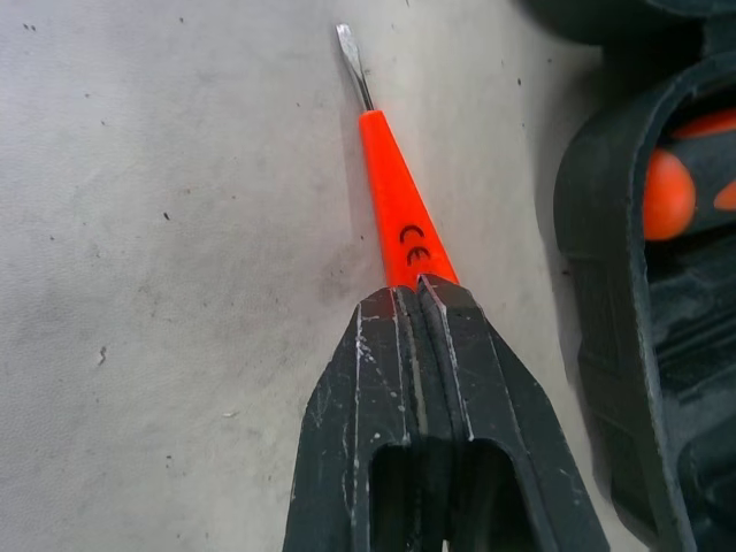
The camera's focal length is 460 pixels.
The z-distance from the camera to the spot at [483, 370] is 65 mm.
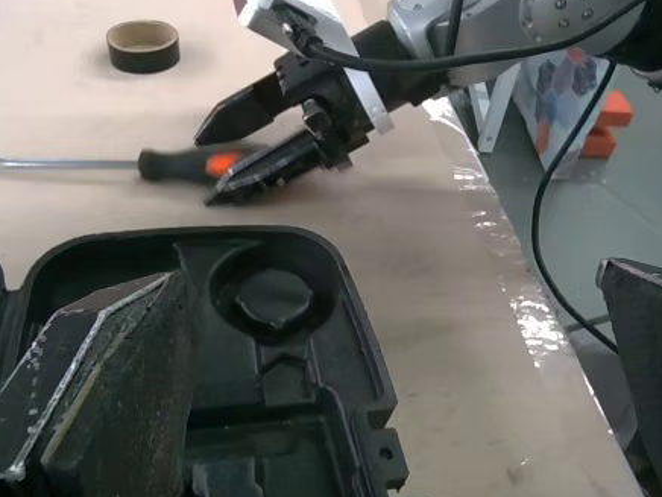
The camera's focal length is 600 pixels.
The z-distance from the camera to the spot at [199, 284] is 257 mm.
